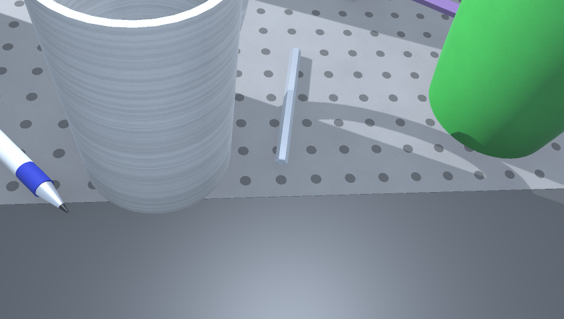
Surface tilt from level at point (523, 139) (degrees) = 83
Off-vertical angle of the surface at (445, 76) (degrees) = 6
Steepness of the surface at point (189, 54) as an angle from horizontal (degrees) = 90
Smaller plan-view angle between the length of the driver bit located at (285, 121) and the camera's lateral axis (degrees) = 84
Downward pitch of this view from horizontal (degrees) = 55
